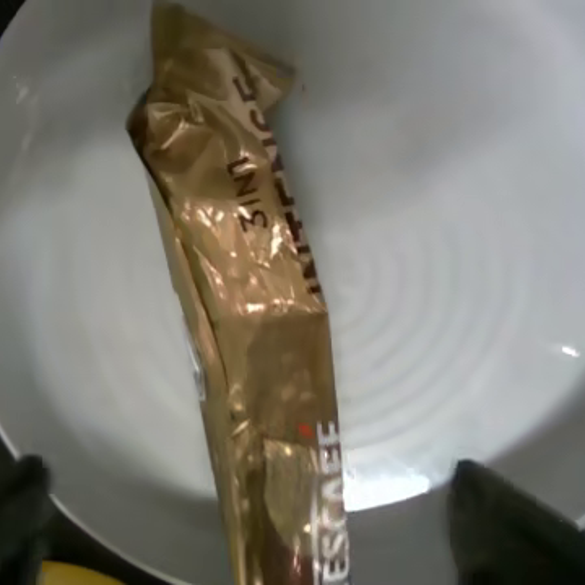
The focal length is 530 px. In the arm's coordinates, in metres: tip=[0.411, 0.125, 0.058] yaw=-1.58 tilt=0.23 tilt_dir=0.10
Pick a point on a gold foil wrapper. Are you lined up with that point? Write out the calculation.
Gold foil wrapper: at (251, 358)
Where the gripper would land: (249, 404)
Gap right in the image ~ 0.000 m
Gap up in the image ~ 0.012 m
Image right, in the arm's axes = (cos(yaw), sin(yaw)) = (cos(-1.58), sin(-1.58)) = (-0.009, -1.000)
Image up, in the arm's axes = (-sin(yaw), cos(yaw)) = (1.000, -0.009)
Move = gap right * image right + gap up * image up = 0.000 * (-0.009, -1.000) + 0.012 * (1.000, -0.009) = (0.012, 0.000) m
New position = tip + move = (0.411, 0.125) + (0.012, 0.000) = (0.423, 0.125) m
Length of the move = sqrt(0.012**2 + 0.000**2) = 0.012 m
Lined up (within 0.02 m)? 0.012 < 0.02, so yes
